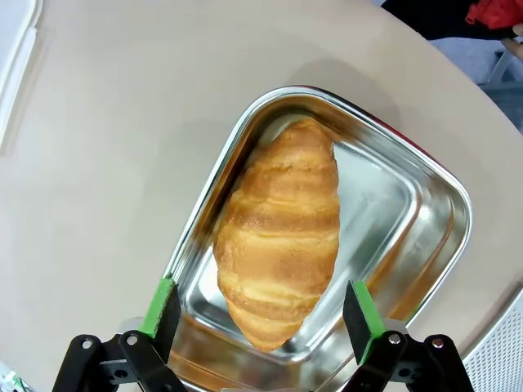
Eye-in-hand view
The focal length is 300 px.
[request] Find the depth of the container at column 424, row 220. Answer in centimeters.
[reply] 16 cm
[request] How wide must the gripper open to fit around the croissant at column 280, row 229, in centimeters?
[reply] 7 cm
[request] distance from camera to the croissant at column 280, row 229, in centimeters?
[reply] 14 cm
